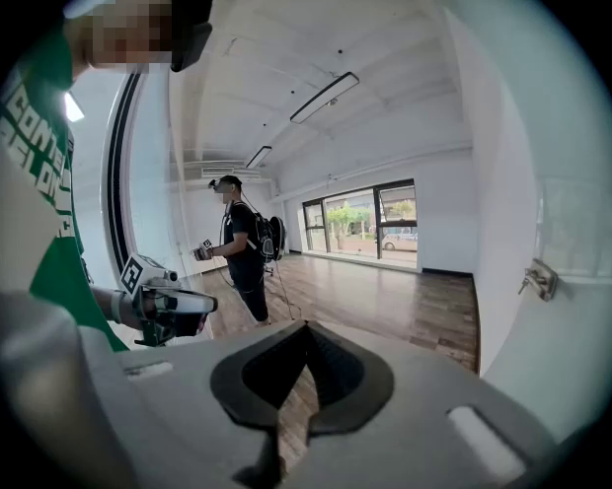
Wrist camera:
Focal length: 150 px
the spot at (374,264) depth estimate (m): 3.21
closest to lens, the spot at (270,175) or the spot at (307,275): spot at (307,275)
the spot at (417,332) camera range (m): 1.20
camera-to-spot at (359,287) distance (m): 2.41
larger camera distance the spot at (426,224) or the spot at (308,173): spot at (308,173)
